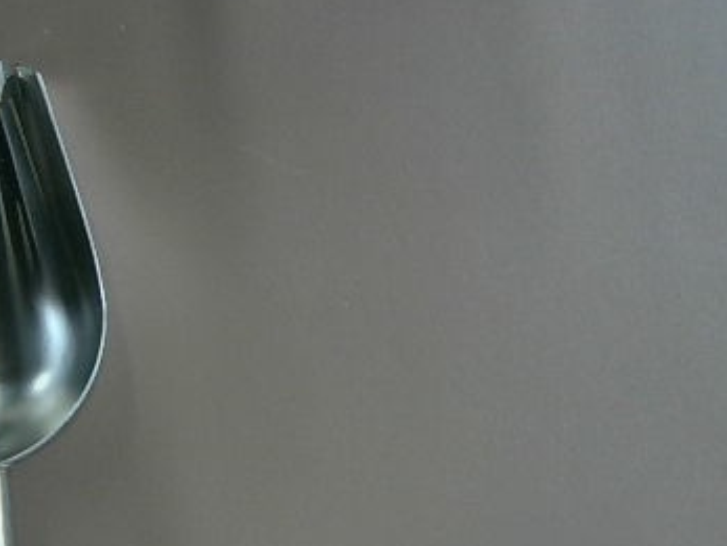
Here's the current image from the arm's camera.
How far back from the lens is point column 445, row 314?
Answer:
about 0.358 m
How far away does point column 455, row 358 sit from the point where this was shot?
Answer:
about 0.358 m
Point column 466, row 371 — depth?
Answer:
about 0.358 m
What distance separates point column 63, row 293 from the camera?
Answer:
about 0.332 m
